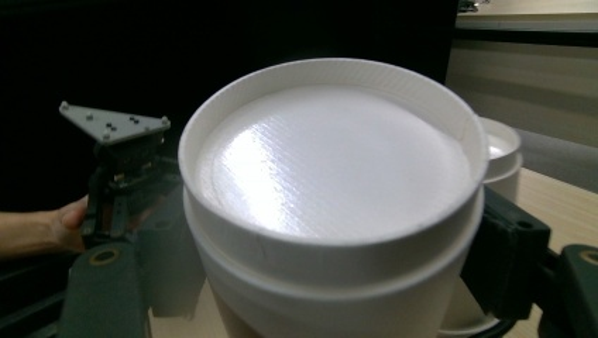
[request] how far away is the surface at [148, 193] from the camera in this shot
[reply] It's 0.299 m away.
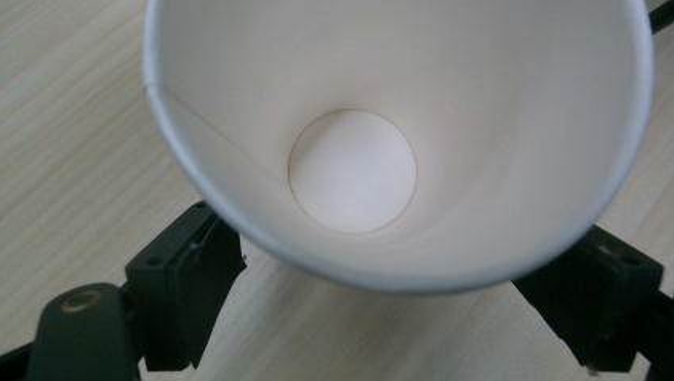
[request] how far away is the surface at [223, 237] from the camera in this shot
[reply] It's 0.081 m away.
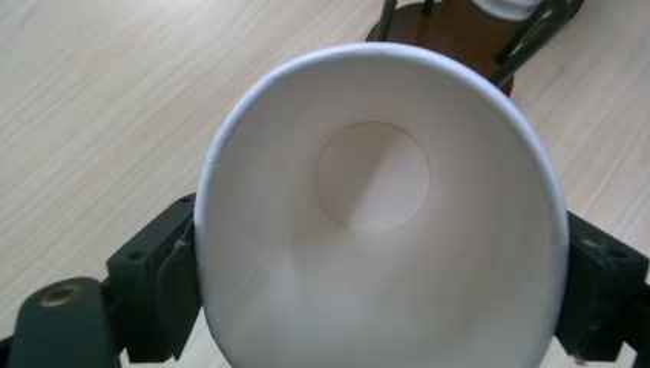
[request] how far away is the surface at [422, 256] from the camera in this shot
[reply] It's 0.107 m away.
